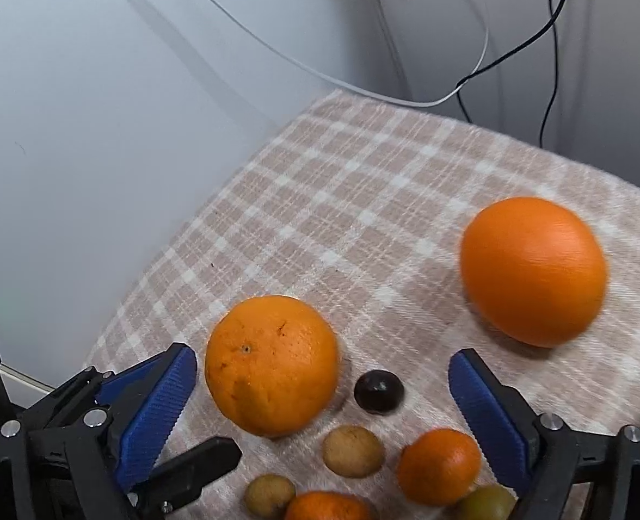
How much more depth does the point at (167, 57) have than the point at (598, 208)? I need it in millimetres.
76 mm
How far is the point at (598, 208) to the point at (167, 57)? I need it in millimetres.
353 mm
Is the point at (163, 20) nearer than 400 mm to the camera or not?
Yes
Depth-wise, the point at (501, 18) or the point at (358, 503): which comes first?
The point at (358, 503)
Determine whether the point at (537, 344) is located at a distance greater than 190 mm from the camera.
No
